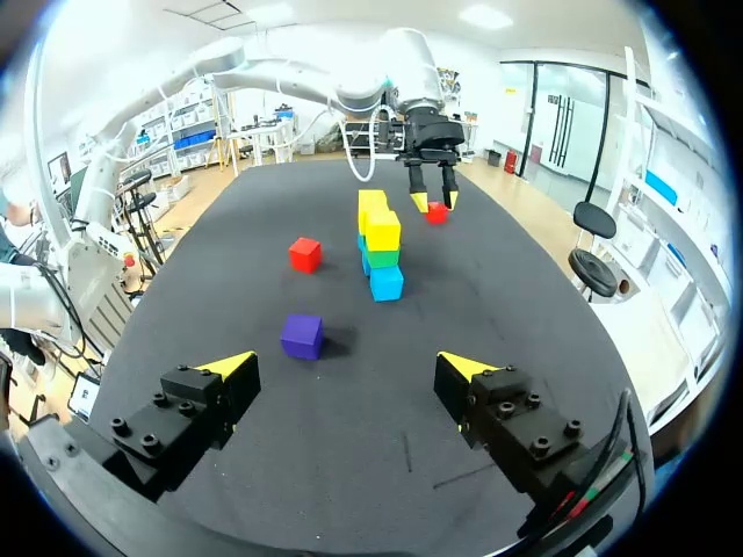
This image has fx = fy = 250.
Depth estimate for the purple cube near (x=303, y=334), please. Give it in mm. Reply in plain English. The distance from the camera to the purple cube near (x=303, y=334) is 200 millimeters.
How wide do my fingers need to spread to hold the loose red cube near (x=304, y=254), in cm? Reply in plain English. The width of the loose red cube near (x=304, y=254) is 4.1 centimeters.
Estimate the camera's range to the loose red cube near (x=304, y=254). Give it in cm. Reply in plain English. In this image, the depth of the loose red cube near (x=304, y=254) is roughly 28.8 centimeters.
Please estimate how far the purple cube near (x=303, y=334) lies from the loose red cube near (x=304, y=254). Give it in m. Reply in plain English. distance from the purple cube near (x=303, y=334) to the loose red cube near (x=304, y=254) is roughly 0.116 meters
